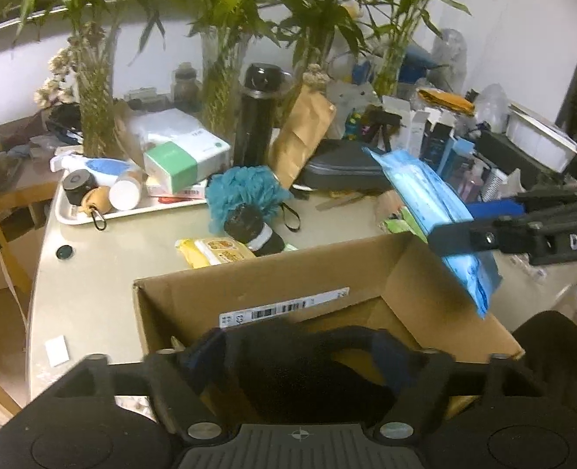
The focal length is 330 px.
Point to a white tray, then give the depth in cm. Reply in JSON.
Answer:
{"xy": [83, 218], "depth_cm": 46.0}

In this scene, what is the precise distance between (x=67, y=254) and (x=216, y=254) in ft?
0.825

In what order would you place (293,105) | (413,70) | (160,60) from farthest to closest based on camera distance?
(413,70) → (160,60) → (293,105)

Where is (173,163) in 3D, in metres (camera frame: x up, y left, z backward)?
(0.116, 0.187, -0.496)

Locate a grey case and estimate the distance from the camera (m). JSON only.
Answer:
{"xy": [345, 166], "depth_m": 0.599}

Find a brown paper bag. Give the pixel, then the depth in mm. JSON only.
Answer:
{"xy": [302, 134], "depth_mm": 609}

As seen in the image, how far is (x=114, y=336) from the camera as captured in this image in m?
0.335

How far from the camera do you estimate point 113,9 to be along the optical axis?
406 millimetres

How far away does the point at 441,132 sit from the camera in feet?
2.282

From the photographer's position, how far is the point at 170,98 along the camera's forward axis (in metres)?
0.930

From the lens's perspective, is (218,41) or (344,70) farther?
(344,70)

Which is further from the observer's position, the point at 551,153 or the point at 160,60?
the point at 160,60

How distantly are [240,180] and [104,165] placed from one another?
0.957ft

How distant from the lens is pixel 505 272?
557 millimetres

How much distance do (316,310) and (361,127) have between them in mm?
600

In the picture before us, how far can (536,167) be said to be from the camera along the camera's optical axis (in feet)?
2.005

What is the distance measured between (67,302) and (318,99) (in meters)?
0.538

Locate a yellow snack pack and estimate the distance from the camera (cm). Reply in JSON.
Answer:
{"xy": [211, 251], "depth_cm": 38.9}

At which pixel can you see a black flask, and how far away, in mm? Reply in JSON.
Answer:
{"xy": [256, 113], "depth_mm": 515}

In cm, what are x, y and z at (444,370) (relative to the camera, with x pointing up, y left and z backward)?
(-3.9, -4.5, -8.1)

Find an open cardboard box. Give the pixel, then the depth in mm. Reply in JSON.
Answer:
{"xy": [259, 274], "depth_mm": 247}

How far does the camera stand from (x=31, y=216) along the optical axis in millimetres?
729

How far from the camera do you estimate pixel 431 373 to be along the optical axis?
3.10 inches
